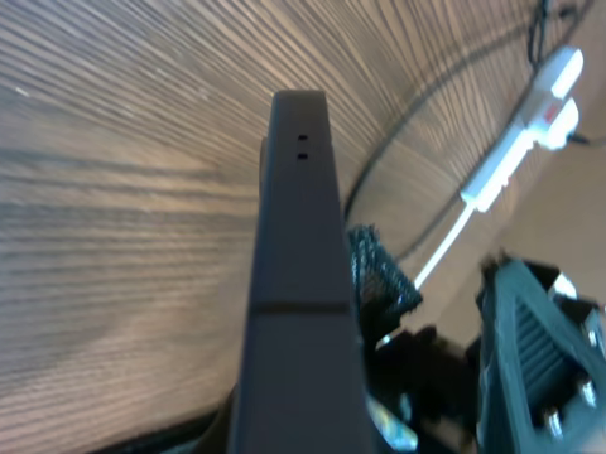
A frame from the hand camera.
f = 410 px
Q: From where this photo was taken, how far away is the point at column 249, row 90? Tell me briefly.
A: Looks like 19.5cm.
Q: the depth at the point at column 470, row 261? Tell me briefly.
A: I'd say 79.6cm.
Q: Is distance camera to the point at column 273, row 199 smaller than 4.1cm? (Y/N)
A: N
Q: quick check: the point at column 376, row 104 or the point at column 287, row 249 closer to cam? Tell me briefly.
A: That's the point at column 287, row 249.
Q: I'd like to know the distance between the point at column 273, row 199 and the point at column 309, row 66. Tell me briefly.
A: My estimate is 15.6cm.
